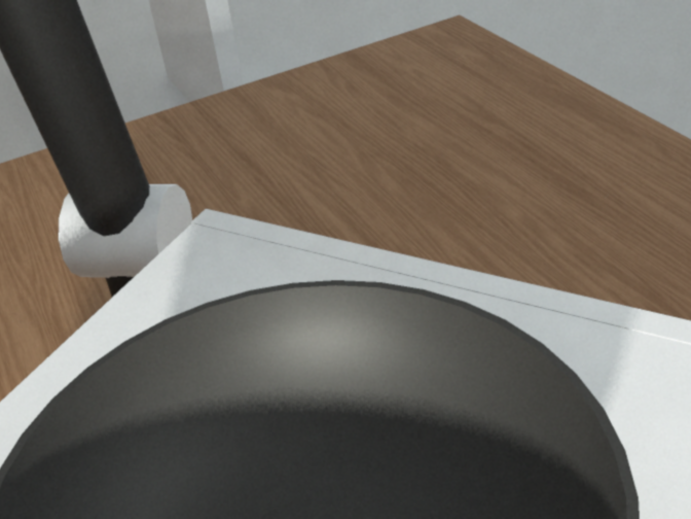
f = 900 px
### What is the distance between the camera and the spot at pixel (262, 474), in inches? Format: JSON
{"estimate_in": 12.2}

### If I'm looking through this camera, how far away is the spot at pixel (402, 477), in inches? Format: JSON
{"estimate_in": 11.9}

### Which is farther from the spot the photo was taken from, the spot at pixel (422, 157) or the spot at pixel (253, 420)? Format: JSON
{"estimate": "spot at pixel (422, 157)"}

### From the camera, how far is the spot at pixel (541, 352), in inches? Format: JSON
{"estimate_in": 10.8}

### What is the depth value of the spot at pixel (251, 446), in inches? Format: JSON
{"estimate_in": 12.3}

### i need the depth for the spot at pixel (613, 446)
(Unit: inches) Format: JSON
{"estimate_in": 9.6}

